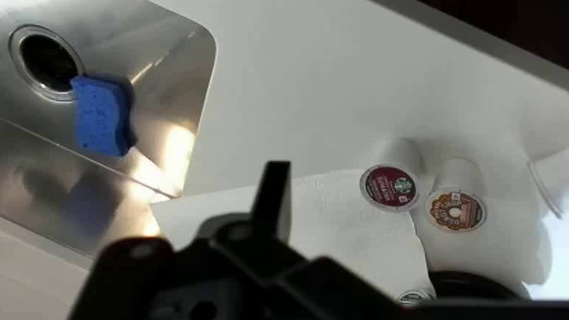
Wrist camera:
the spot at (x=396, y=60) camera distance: 16 inches
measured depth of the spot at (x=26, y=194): 33 inches
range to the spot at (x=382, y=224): 20 inches
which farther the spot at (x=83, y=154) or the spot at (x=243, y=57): The spot at (x=83, y=154)
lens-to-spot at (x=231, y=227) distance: 5 inches
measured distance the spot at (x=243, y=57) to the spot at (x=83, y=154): 20 inches
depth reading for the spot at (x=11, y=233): 32 inches
